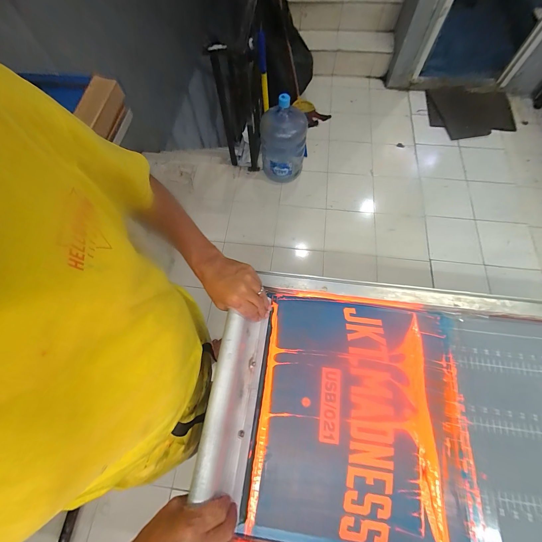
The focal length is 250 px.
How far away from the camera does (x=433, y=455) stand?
1.339ft

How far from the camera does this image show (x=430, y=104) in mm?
1749

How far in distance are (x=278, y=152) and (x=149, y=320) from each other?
4.794 feet

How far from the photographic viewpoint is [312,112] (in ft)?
5.545

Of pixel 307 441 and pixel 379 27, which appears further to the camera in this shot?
pixel 379 27

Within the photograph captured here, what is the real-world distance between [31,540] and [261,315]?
4.707 feet

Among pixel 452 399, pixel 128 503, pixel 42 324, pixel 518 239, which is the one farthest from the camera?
pixel 518 239

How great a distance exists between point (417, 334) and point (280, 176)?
1256 millimetres

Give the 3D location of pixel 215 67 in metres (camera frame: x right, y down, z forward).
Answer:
(-0.247, -0.905, 1.109)

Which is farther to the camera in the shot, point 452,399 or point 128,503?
point 128,503

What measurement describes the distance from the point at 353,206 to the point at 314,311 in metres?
1.185

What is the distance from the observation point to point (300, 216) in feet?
5.050

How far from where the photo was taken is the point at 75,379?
0.675 ft

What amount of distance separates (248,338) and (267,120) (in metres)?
1.306

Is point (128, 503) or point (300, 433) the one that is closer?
point (300, 433)

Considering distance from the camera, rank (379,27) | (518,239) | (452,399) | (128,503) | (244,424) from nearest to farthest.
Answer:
1. (244,424)
2. (452,399)
3. (128,503)
4. (518,239)
5. (379,27)

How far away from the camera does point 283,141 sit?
1.322 meters

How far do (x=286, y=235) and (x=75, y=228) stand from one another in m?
1.326

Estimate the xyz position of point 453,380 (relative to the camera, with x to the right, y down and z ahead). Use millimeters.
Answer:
(327, 197, 448)

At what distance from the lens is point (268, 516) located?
1.262 feet

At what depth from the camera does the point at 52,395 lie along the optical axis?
18.7 cm

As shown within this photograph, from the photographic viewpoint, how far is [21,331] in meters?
0.168

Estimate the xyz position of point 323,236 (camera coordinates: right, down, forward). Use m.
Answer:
(0.309, -0.205, 1.474)
